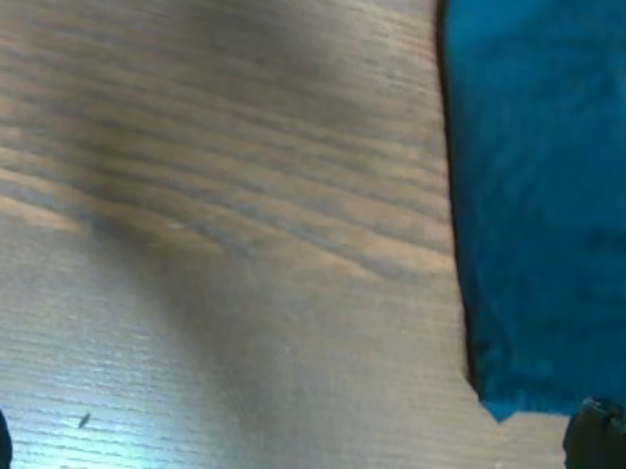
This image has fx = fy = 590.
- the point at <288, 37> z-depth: 29.4 cm
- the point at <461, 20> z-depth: 31.5 cm
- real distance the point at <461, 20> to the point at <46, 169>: 22.2 cm
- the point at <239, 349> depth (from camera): 26.9 cm
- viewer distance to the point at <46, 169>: 25.6 cm
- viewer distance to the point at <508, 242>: 30.7 cm
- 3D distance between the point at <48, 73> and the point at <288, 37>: 11.6 cm
